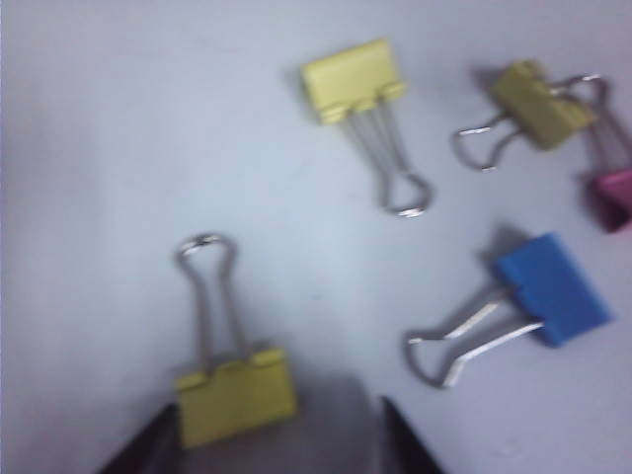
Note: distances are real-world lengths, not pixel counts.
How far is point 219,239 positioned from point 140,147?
1.22 inches

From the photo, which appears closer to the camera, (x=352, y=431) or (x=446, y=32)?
(x=352, y=431)

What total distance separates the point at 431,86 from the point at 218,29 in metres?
0.060

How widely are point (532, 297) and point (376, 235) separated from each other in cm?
4.0

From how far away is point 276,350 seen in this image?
10.3 cm

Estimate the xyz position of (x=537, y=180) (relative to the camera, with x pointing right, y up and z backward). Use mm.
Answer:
(56, 15, -119)

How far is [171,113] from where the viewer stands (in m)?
0.116

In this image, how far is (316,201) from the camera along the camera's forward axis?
11.3 cm

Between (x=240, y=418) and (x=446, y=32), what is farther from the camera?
(x=446, y=32)

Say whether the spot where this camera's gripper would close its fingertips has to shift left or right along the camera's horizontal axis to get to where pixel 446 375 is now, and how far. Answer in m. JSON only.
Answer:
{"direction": "right", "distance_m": 0.038}

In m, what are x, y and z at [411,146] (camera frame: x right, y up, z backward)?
(0.023, 0.024, -0.119)

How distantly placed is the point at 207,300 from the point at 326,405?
0.037 metres

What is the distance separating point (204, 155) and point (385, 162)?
46mm

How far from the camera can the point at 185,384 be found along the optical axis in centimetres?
9.9

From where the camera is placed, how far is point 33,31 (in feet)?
0.386

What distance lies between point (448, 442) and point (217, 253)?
2.75 inches

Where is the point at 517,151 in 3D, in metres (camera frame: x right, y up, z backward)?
(0.052, 0.023, -0.120)

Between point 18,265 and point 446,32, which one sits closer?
point 18,265

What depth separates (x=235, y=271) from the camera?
0.108 metres

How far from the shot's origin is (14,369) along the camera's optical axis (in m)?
0.100

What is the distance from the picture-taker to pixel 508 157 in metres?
0.120

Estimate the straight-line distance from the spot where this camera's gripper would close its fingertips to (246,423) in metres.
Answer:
0.008

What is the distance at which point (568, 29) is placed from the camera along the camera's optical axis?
13.0 centimetres

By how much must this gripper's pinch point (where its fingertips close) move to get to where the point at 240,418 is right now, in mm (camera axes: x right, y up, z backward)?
(-9, -1, -3)
